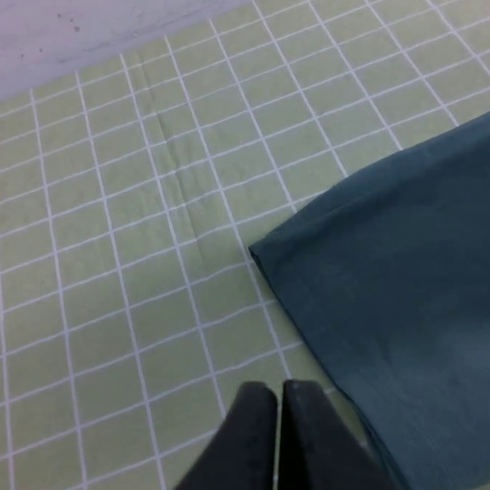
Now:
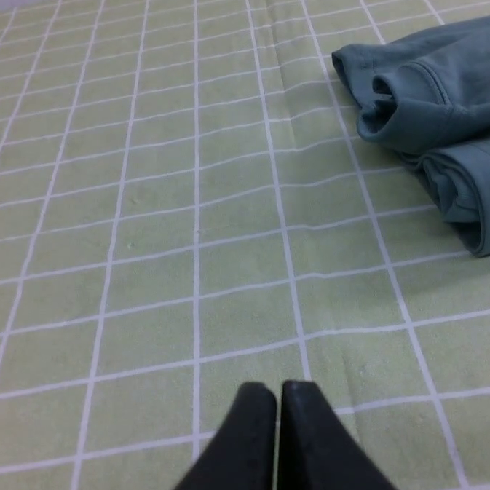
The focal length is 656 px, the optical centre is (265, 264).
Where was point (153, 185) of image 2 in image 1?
[108, 431]
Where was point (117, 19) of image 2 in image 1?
[12, 163]
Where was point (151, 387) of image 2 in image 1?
out of view
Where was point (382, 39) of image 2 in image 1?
[289, 196]
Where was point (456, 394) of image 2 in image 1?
out of view
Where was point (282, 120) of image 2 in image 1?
[213, 325]
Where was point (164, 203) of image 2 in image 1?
[125, 457]
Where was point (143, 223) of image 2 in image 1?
[111, 486]
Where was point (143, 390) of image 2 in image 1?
out of view
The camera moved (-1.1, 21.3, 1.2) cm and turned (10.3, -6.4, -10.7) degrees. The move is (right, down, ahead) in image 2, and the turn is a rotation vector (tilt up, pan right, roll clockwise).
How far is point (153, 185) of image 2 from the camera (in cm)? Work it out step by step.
In image 1: (108, 431)
Lens distortion: small
With the camera's turn undone = (108, 431) rotated by (-10.3, 6.4, 10.7) degrees = (136, 530)
Shift in y = 530 - 185 = 345 px
Pixels from centre = 530 - 264 = 266 px
Depth = (focal length * move down - pixels from centre * move ahead) / shift = (656 * 21.3 - 266 * 1.2) / 345 = (13972.8 - 319.2) / 345 = 13653.6 / 345 = 39.6 cm
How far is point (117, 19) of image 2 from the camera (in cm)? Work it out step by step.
In image 1: (12, 163)
Lens distortion: small
With the camera's turn undone = (12, 163) rotated by (-10.3, 6.4, 10.7) degrees = (107, 246)
Shift in y = 246 - 19 = 227 px
Pixels from centre = 246 - 264 = -18 px
Depth = (focal length * move down - pixels from centre * move ahead) / shift = (656 * 21.3 - (-18) * 1.2) / 227 = (13972.8 - (-21.6)) / 227 = 13994.4 / 227 = 61.6 cm
